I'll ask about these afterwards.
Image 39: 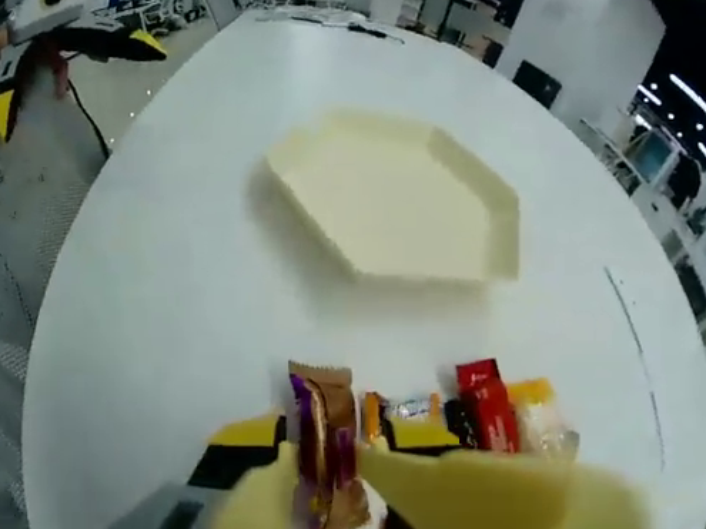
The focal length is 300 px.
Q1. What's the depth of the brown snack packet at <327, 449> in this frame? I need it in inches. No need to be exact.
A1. around 4 inches

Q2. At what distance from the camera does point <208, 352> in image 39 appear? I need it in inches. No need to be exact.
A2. around 5 inches

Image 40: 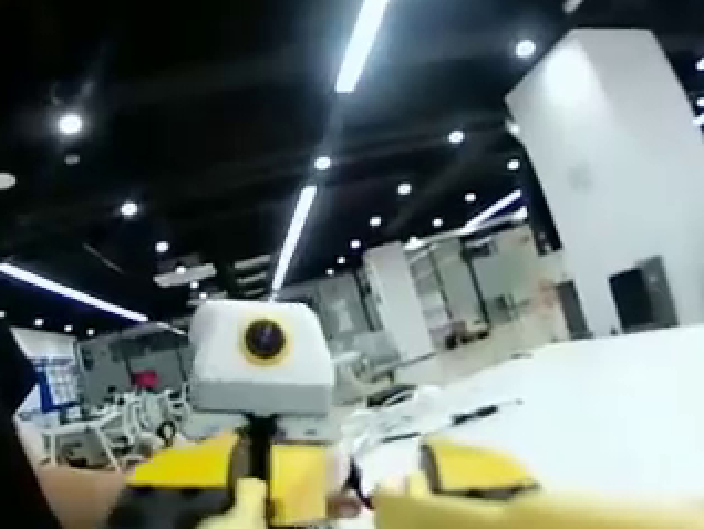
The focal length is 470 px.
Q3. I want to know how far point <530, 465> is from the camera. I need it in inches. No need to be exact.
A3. around 30 inches

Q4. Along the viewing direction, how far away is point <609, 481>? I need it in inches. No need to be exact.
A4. around 23 inches

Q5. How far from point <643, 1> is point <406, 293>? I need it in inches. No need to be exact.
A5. around 148 inches

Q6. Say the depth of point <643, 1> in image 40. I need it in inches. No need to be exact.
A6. around 106 inches

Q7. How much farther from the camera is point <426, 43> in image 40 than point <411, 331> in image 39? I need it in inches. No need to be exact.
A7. 103 inches

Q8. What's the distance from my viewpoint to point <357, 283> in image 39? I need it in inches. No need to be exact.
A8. around 7 inches

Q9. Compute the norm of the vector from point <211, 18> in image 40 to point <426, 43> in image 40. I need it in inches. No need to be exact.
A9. around 55 inches

